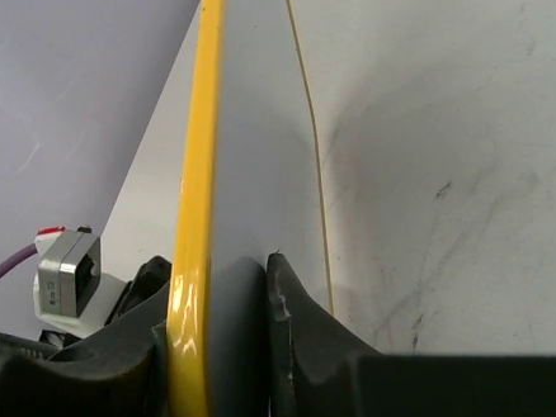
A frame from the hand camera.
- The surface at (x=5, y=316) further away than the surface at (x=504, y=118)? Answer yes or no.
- yes
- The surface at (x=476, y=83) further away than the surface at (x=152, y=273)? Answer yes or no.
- yes
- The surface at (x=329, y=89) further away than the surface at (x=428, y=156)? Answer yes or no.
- yes
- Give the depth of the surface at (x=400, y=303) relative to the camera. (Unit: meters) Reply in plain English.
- The depth is 0.379 m.
